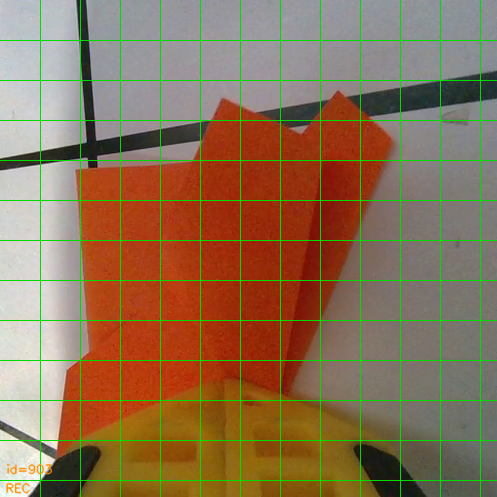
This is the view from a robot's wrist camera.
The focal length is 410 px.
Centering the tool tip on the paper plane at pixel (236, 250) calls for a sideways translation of 2 mm right.
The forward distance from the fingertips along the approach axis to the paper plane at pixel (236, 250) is 7 mm.
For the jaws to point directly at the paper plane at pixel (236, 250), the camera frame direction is up.
